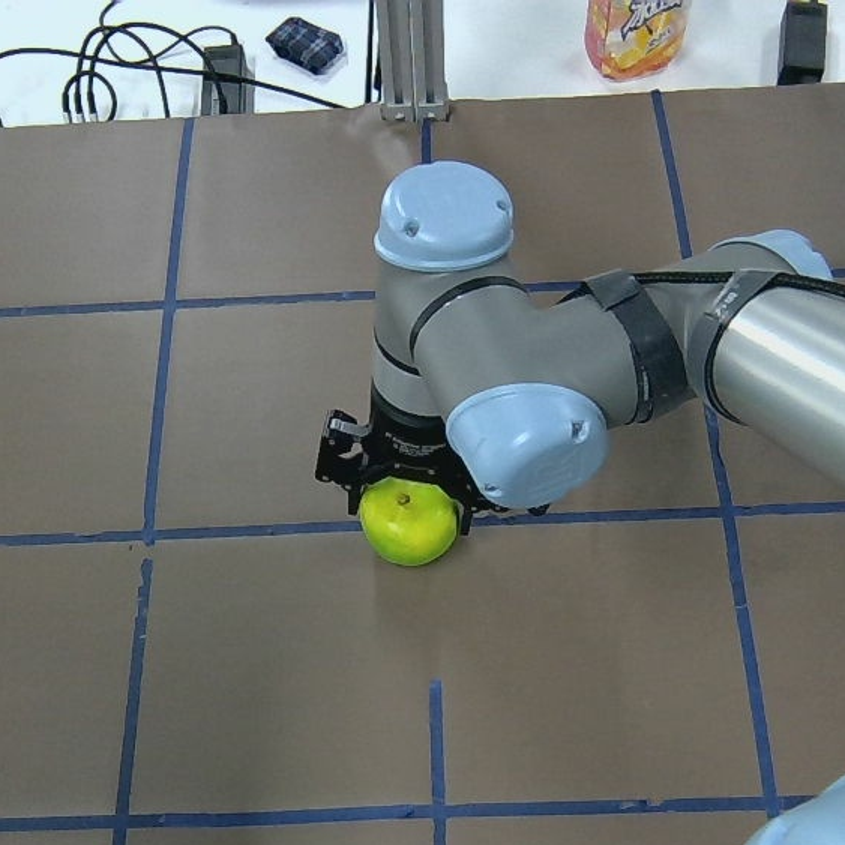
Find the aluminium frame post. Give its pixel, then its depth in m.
(411, 56), 0.996 m
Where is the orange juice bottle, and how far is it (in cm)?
(626, 39), 114.6 cm
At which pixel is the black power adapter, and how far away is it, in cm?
(803, 26), 117.4 cm
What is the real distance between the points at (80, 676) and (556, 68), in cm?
85.6
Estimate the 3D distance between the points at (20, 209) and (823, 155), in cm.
79.8
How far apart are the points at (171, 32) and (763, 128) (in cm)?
70.1
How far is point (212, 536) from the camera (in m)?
0.894
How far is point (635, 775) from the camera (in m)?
0.789
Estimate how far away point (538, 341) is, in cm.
54.8
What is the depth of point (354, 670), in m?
0.833
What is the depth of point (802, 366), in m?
0.470
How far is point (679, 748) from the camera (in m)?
0.798
